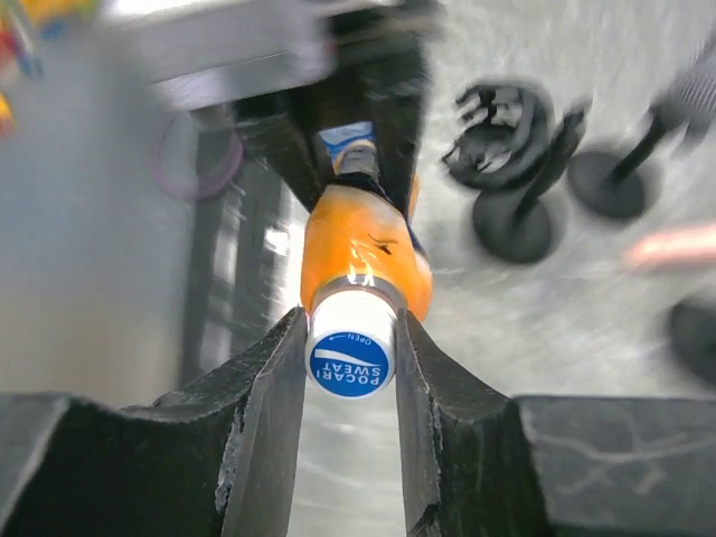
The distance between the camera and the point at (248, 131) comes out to 153 mm.
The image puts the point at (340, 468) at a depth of 454 mm.
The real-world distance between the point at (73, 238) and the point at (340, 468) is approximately 405 mm.
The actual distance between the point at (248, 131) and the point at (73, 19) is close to 669 mm.
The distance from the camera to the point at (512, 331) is 507 mm.
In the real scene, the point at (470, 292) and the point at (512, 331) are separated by 66 mm, point to point.
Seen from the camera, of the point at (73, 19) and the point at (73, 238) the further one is the point at (73, 19).
